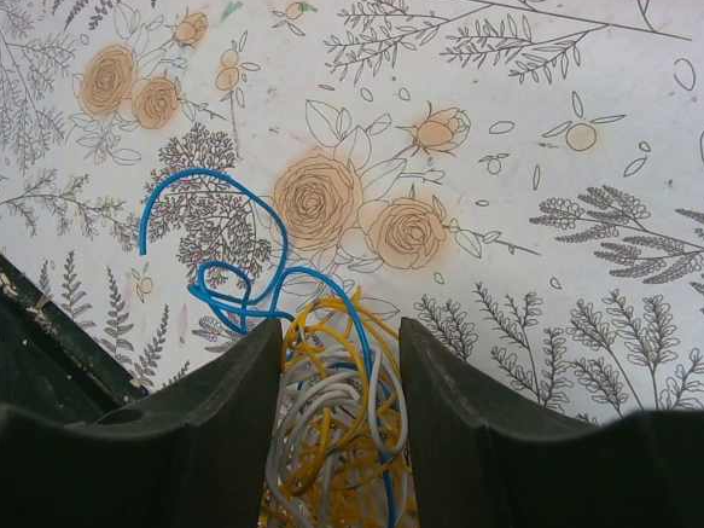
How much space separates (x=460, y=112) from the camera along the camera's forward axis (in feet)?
0.564

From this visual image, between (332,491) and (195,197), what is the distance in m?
0.139

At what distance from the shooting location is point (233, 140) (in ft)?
0.688

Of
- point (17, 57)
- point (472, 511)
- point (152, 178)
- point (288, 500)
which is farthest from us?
point (17, 57)

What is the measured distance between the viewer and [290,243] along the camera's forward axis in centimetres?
19.1

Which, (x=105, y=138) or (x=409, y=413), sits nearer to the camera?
(x=409, y=413)

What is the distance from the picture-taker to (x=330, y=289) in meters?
0.181

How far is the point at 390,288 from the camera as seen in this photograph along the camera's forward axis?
17.3 cm

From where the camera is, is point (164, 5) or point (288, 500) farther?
point (164, 5)

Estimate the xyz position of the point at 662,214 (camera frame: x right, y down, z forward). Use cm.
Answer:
(9.4, -1.5, 14.4)

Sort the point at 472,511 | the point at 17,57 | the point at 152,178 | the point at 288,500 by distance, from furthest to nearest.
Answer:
the point at 17,57 > the point at 152,178 > the point at 288,500 > the point at 472,511

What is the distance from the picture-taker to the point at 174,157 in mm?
222

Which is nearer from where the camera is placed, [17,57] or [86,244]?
[86,244]

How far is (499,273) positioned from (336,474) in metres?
0.082

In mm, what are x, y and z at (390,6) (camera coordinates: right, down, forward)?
(15, -102, 189)

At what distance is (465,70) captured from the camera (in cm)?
17.4

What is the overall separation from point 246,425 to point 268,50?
0.172 meters

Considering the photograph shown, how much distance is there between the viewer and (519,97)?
165 millimetres

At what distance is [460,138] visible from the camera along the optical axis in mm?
171

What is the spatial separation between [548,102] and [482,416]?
0.126 meters

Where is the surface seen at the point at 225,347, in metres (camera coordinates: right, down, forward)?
(-0.053, 0.035, 0.196)

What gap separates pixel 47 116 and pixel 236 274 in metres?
0.164
